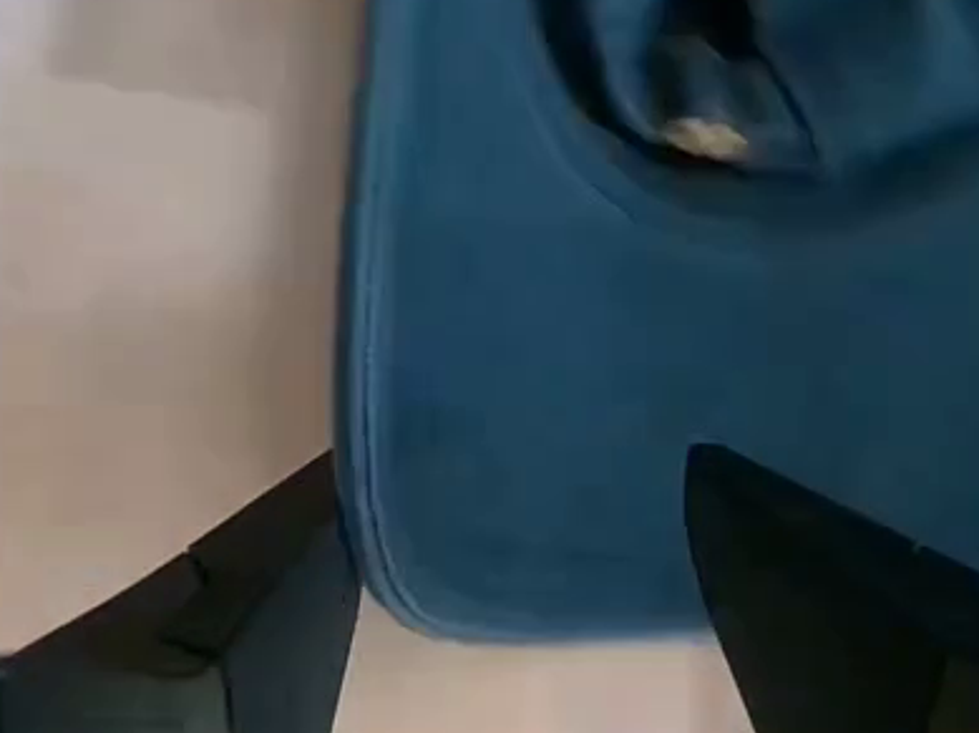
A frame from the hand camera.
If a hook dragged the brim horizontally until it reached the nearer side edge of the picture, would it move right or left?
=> right
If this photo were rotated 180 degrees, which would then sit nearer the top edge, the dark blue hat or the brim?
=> the brim
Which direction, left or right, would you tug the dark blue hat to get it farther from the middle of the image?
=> right
